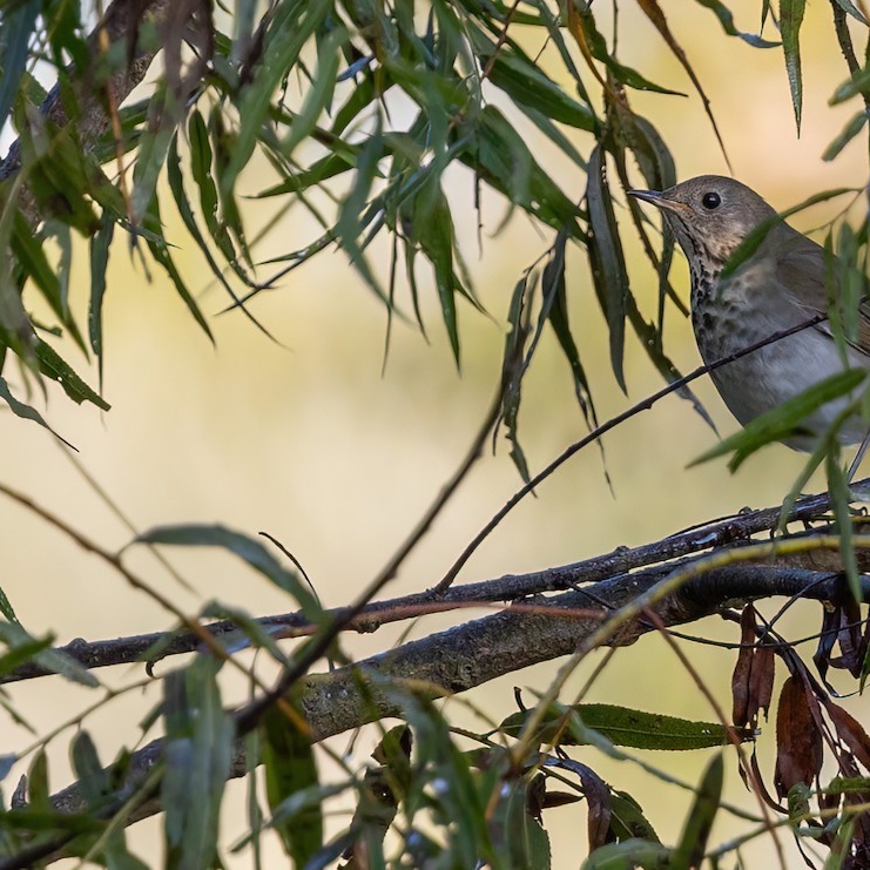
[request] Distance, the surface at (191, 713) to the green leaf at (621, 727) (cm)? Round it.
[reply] 20 centimetres
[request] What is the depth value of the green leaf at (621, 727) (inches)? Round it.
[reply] 32 inches
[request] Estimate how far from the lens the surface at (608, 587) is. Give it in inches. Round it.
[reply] 35 inches
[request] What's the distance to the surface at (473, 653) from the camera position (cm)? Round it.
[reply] 87 centimetres
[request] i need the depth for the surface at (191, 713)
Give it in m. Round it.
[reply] 0.66 metres
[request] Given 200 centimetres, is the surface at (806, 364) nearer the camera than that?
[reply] yes
